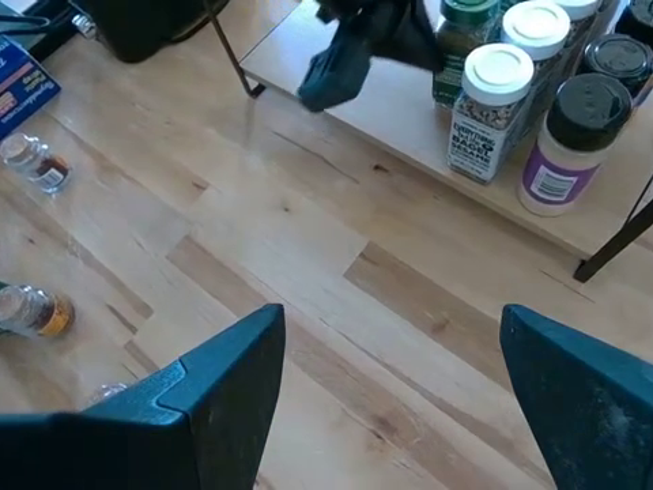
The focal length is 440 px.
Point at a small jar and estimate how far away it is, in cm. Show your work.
Pixel: (26, 154)
Edge pixels: (24, 176), (46, 145)
Apparent span = sqrt((46 - 24)^2 + (176 - 145)^2) = 38 px
Real span: about 4.0 cm
Depth = focal length * real span / apparent span = 440 * 4.0 / 38 = 46.3 cm
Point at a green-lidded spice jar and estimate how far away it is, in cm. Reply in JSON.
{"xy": [464, 26], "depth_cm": 32.4}
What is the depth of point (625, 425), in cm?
6.5
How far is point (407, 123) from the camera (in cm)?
41.4
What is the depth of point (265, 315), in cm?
9.8
